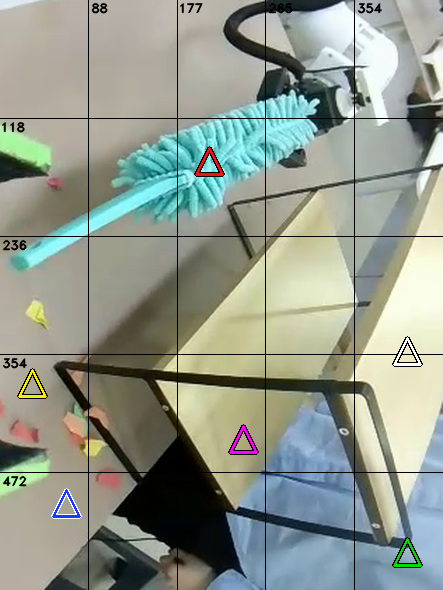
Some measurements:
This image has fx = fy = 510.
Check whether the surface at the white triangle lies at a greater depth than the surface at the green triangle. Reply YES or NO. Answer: NO
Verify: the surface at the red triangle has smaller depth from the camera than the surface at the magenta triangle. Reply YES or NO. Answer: YES
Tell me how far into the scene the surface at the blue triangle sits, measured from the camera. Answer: ~54.0 centimetres
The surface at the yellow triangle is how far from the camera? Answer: ~52.0 centimetres
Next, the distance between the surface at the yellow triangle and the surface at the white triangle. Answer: ~38.6 centimetres
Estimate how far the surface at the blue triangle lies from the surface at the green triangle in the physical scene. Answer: ~41.7 centimetres
